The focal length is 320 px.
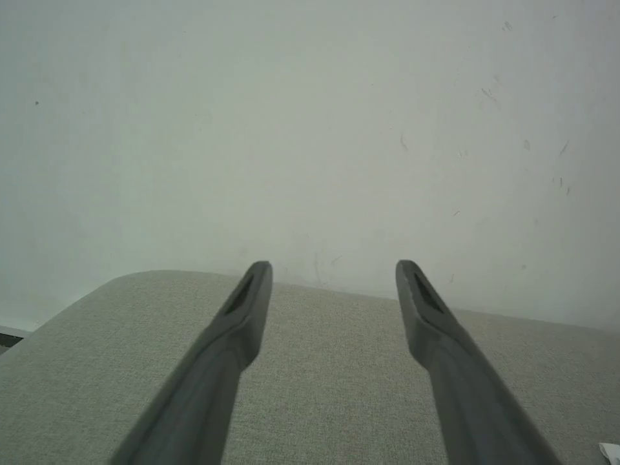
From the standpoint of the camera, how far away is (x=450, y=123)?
1.622ft

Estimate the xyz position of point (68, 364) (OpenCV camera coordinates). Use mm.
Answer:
(-228, 125, 325)

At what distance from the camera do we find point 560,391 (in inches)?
12.04

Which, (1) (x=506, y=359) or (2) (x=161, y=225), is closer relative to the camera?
(1) (x=506, y=359)

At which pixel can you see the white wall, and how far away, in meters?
[321, 128], 0.533 meters

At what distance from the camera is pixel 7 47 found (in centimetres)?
56.4

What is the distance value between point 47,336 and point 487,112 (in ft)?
2.13

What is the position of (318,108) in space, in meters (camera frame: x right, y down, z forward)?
(0.014, -0.202, 0.522)

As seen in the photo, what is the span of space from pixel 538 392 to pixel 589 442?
0.06 meters

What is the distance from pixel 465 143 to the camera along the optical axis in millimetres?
501

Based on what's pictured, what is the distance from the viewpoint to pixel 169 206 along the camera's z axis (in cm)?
62.8

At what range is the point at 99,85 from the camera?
56.5 centimetres

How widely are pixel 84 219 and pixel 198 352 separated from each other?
0.72 meters

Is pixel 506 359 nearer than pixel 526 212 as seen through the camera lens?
Yes

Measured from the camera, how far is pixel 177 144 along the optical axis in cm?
58.1

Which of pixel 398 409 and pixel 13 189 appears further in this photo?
pixel 13 189

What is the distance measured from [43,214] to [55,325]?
1.277ft

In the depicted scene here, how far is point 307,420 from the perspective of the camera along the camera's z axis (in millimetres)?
266
